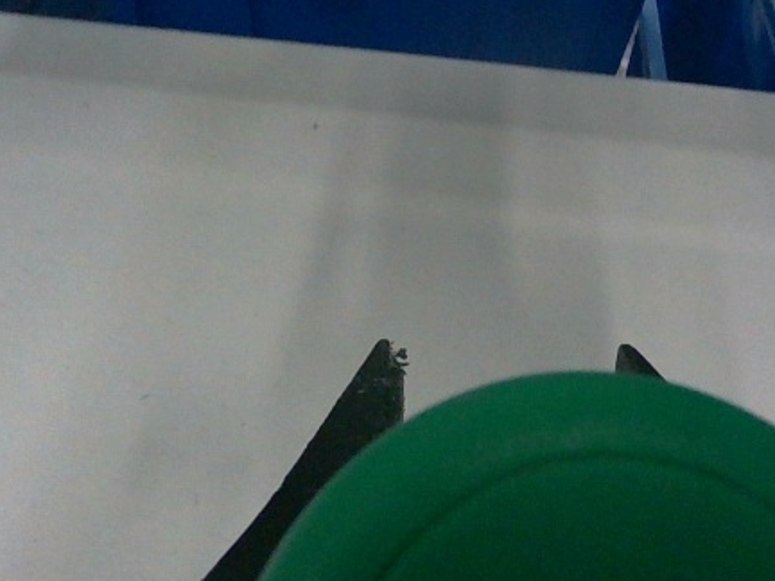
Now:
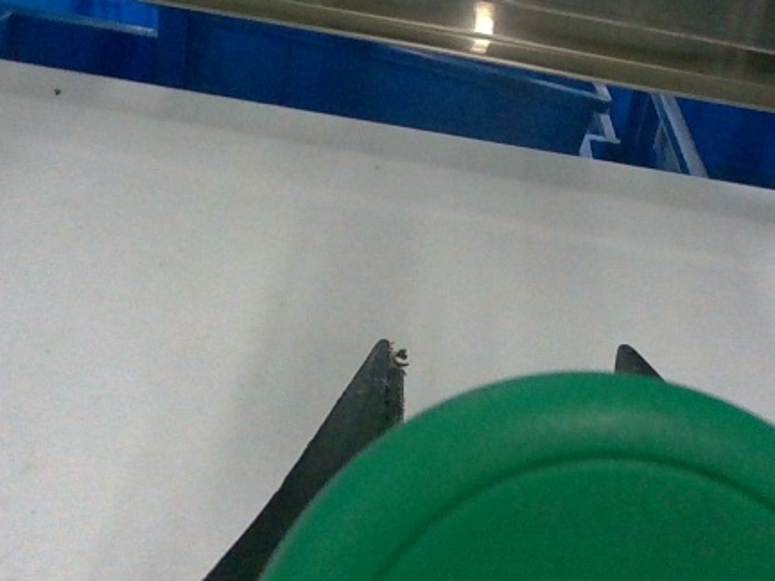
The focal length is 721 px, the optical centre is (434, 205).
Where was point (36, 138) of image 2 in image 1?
out of view
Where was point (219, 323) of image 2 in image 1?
[54, 440]
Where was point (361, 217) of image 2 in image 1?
[288, 221]
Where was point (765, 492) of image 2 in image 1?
on the gripper
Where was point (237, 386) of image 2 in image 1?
[71, 561]
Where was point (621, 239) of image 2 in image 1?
[691, 225]
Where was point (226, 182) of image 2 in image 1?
[90, 173]
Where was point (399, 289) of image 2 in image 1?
[338, 352]
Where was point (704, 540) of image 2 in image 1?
on the gripper
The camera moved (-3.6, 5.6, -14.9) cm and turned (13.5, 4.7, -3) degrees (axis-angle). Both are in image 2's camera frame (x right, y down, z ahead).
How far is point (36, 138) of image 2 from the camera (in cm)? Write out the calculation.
Match in image 1: out of view, so can't triangulate
Estimated depth ≈ 41.1 cm
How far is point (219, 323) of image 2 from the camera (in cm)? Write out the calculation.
Match in image 1: (54, 440)
Lens distortion: small
With the camera's turn undone = (54, 440) rotated by (-13.5, -4.7, 3) degrees = (-95, 640)
Parallax in y = 640 - 323 = 317 px
Pixels from centre = 640 - 205 = 435 px
Depth = (focal length · move down - pixels from centre · move ahead) / parallax = (721 · 5.6 - 435 · (-14.9)) / 317 = (4037.6 - (-6481.5)) / 317 = 10519.1 / 317 = 33.2 cm
